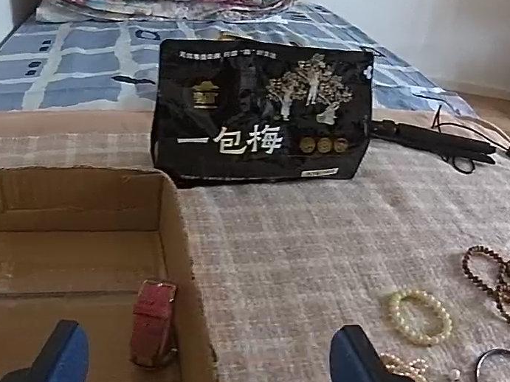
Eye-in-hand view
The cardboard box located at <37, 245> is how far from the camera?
Roughly 37.0 centimetres.
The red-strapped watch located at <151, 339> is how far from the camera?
Roughly 25.9 centimetres.
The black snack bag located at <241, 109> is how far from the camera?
Roughly 44.6 centimetres.
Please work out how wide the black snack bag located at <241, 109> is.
Roughly 14.4 centimetres.
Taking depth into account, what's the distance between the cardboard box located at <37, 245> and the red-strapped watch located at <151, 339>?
Roughly 16.4 centimetres.
